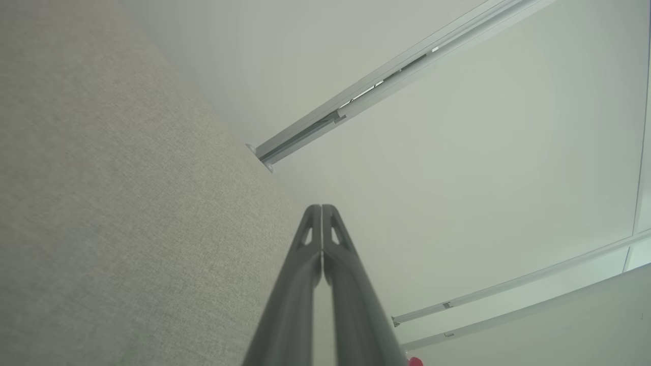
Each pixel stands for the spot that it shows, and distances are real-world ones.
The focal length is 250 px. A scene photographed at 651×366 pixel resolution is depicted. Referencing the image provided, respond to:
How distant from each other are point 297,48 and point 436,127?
0.417m

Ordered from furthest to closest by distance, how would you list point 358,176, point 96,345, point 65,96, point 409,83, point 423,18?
1. point 358,176
2. point 409,83
3. point 423,18
4. point 65,96
5. point 96,345

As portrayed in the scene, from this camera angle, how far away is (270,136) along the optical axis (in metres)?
0.689

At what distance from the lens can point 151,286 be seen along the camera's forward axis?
16.8cm

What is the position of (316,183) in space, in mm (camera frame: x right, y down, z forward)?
(-31, -28, 786)

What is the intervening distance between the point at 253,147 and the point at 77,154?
555 millimetres

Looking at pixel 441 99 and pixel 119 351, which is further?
pixel 441 99

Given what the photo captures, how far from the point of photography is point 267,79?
0.606 meters

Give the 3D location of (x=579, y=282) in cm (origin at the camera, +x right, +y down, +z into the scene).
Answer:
(109.3, 39.3, 102.4)

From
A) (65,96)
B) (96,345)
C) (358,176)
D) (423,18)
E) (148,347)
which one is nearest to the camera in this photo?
(96,345)

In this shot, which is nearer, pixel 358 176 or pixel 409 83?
pixel 409 83

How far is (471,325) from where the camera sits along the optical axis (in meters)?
1.054

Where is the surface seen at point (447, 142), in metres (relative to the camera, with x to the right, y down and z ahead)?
(0.347, -0.143, 0.711)

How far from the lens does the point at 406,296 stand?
109.6 centimetres

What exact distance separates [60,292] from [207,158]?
0.187 metres

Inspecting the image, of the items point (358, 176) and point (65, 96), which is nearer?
point (65, 96)

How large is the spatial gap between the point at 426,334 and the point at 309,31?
129.0 cm

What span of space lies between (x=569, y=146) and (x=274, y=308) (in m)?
0.993

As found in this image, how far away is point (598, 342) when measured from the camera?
33.56 inches

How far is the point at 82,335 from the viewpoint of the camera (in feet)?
0.413

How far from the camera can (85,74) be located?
0.648ft

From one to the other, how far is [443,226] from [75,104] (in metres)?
0.944

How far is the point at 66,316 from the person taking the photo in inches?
4.87
